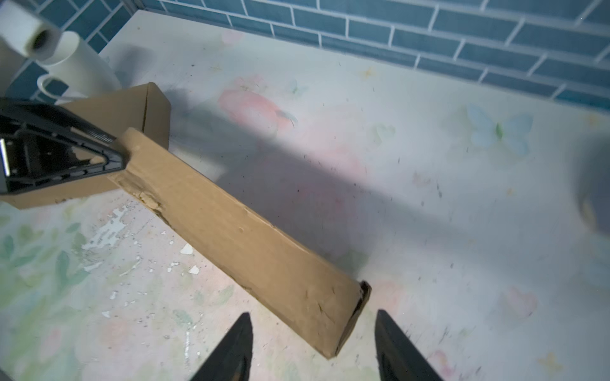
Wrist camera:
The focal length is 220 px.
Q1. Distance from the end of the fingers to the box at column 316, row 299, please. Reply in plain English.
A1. It measures 63 mm.

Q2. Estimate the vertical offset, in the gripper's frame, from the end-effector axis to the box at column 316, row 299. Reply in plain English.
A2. Shift 42 mm down.

